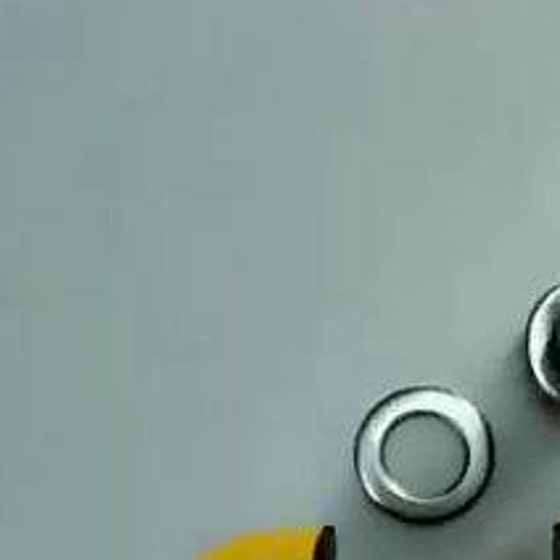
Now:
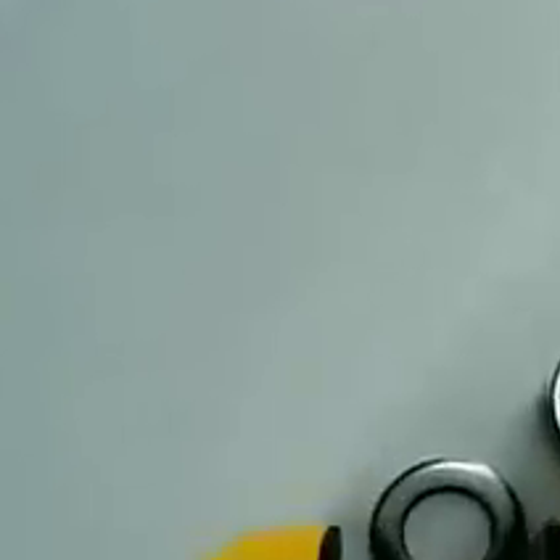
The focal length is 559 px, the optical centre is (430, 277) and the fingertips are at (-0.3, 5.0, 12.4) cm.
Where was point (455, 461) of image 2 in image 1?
[431, 389]
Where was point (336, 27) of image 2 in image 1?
[363, 10]
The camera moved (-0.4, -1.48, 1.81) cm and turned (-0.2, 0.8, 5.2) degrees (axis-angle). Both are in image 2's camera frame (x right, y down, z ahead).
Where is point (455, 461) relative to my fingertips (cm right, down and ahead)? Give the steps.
In image 1: (431, 389)
Lens distortion: small
With the camera's turn undone = (431, 389) rotated by (0.2, -0.8, -5.2) degrees = (433, 387)
Shift in y = 387 − 461 = -74 px
Pixels from centre = 387 − 277 = 110 px
Depth = (focal length × move down − pixels from centre × move ahead) / shift = (559 × (-1.48) − 110 × 1.81) / (-74) = (-827.32 − 199.1) / (-74) = -1026.42 / (-74) = 13.9 cm
Right of the camera ≈ 0.6 cm
Down from the camera ≈ 4.8 cm
From the fingertips = (right, down, depth) − fingertips = (0.6, 4.8, 13.9) − (-0.3, 5.0, 12.4) = (0.9, -0.2, 1.5) cm
Between the fingers? maybe
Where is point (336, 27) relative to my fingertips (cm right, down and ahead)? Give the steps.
In image 1: (363, 10)
Lens distortion: too large to triangulate
Depth ≈ 17.7 cm
Right of the camera ≈ -3.2 cm
Down from the camera ≈ -8.6 cm
From the fingertips = (right, down, depth) − fingertips = (-3.2, -8.6, 17.7) − (-0.3, 5.0, 12.4) = (-2.9, -13.6, 5.3) cm
Between the fingers? no
